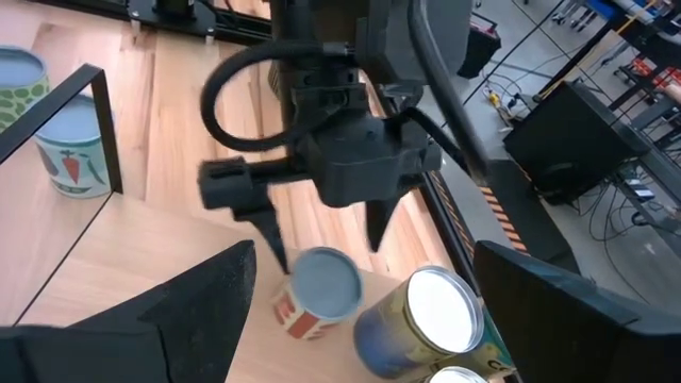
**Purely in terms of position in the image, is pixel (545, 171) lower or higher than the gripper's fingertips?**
Higher

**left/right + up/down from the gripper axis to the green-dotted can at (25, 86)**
Left 325 millimetres / up 36 millimetres

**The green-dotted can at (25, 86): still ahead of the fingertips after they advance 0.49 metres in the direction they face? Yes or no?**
No

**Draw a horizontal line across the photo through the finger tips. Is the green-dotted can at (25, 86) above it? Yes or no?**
Yes

